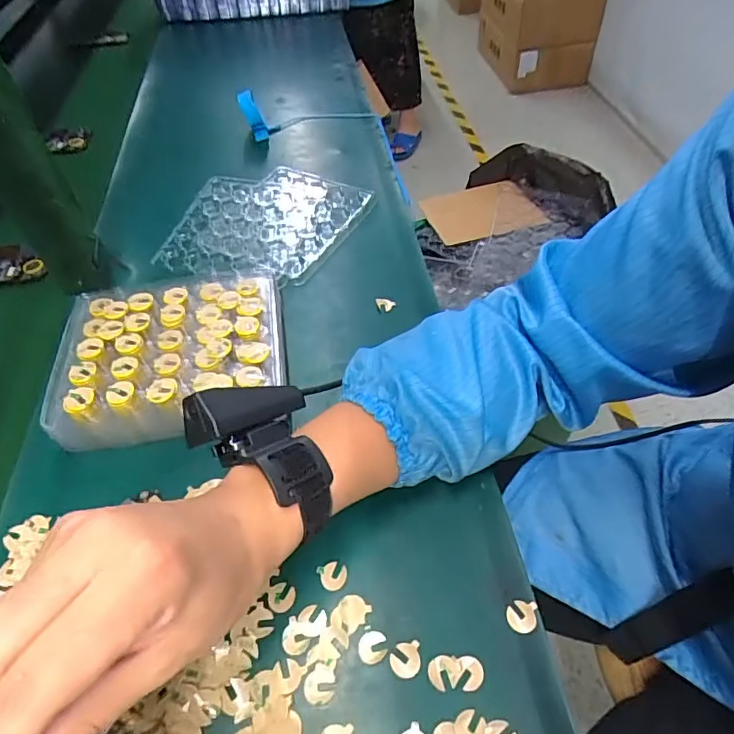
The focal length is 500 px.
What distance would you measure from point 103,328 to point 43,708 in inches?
12.11

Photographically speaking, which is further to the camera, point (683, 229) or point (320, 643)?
point (320, 643)

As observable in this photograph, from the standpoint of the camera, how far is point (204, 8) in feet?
3.176

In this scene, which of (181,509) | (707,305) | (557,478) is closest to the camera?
(181,509)

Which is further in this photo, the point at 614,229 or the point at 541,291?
the point at 541,291

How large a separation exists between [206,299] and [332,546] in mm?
232

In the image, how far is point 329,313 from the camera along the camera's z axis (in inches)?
18.73

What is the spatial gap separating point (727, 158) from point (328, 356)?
0.304 m

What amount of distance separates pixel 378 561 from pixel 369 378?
12.2 cm

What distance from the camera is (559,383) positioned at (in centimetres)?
36.5

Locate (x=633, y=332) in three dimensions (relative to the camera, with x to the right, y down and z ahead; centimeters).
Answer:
(15.6, -2.0, 29.5)

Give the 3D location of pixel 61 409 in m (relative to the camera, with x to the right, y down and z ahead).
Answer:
(-0.220, 0.031, 0.363)

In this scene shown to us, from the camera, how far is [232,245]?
53.6cm

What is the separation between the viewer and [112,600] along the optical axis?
0.557 feet

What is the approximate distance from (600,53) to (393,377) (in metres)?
1.775

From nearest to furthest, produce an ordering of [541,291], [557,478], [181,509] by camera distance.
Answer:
1. [181,509]
2. [541,291]
3. [557,478]

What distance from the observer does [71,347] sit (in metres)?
0.402

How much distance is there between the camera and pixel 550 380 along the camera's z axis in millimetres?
347

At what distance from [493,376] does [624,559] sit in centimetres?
25.8

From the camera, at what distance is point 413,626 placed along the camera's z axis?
0.308 metres

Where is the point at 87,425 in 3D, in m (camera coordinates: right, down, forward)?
(-0.202, 0.042, 0.365)

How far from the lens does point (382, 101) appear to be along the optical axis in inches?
83.98

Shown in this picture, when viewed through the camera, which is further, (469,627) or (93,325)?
(93,325)
